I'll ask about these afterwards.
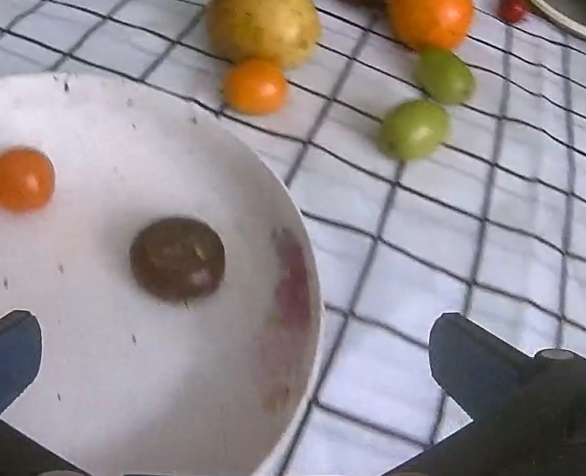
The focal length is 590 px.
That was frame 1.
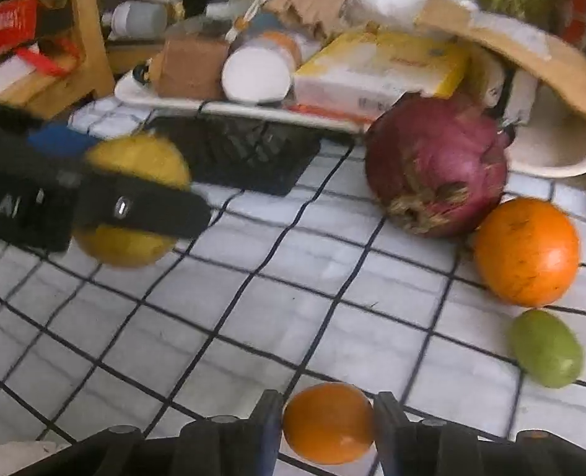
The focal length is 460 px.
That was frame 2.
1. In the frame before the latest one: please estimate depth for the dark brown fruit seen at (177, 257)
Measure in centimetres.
Relative to the camera, the dark brown fruit seen at (177, 257) sits at a depth of 20.8 cm.
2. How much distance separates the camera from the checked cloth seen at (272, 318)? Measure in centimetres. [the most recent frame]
In camera coordinates, the checked cloth seen at (272, 318) has a depth of 22.1 cm.
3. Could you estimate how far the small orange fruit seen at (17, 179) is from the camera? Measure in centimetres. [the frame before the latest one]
Along the camera's viewing axis, the small orange fruit seen at (17, 179) is 21.4 cm out.
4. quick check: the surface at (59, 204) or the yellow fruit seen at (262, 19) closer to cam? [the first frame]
Between the surface at (59, 204) and the yellow fruit seen at (262, 19), the one that comes first in depth is the surface at (59, 204).
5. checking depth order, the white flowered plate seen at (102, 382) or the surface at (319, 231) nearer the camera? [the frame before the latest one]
Of the white flowered plate seen at (102, 382) and the surface at (319, 231), the shallower in depth is the white flowered plate seen at (102, 382).
